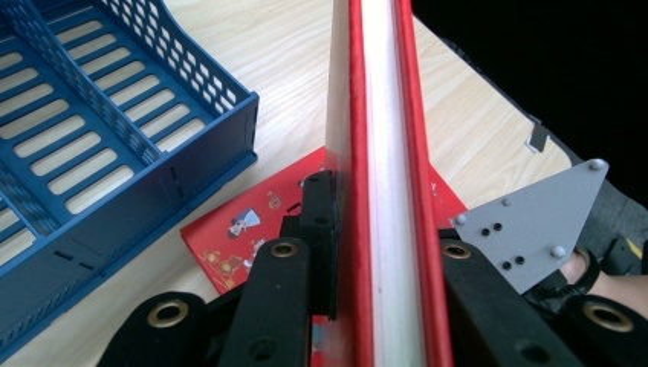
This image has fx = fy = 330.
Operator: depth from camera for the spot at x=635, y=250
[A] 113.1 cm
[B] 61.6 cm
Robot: A
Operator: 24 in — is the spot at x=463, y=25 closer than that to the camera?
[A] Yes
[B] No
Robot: B
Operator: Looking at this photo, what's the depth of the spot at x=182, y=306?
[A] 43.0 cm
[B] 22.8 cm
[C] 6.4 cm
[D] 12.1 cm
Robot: C
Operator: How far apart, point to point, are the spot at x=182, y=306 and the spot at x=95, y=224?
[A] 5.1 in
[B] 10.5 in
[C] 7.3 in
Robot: C
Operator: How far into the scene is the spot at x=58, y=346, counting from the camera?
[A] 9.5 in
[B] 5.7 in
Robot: A
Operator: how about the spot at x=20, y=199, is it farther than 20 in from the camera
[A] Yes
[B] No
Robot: B
